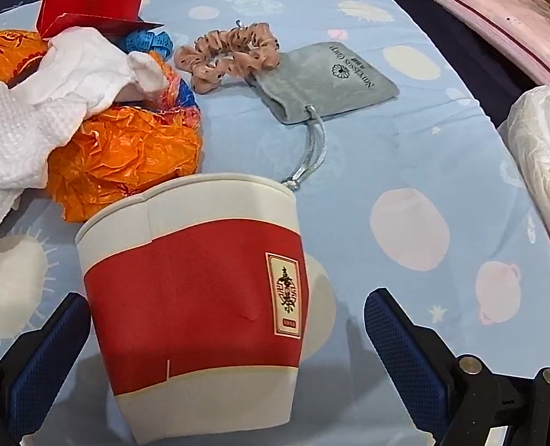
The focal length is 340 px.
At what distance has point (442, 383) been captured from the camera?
0.225 feet

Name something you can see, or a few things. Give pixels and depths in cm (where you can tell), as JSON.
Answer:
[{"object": "pink scrunchie", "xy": [228, 54]}, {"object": "grey drawstring pouch", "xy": [331, 81], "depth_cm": 21.9}]

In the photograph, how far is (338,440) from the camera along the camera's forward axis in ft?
0.375

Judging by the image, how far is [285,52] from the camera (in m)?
0.243

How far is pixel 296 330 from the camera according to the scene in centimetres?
10.6

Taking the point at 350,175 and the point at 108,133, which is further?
the point at 350,175

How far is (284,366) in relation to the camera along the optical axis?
9.8cm

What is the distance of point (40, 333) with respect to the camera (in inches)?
2.94

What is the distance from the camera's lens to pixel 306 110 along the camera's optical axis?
7.68 inches

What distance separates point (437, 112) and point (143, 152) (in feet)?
0.668

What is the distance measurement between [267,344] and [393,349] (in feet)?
0.128

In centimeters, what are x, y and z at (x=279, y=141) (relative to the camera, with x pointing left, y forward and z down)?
(-0.3, 18.9, -4.6)

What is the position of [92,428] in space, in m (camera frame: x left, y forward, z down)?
(0.070, 0.104, 0.085)

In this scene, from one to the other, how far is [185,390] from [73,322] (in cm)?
4.2

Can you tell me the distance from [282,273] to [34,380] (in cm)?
8.3

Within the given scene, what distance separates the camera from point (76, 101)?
128 millimetres

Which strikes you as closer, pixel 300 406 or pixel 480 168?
pixel 300 406

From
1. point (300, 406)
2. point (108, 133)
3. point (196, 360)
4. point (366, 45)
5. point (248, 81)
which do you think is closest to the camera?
point (196, 360)
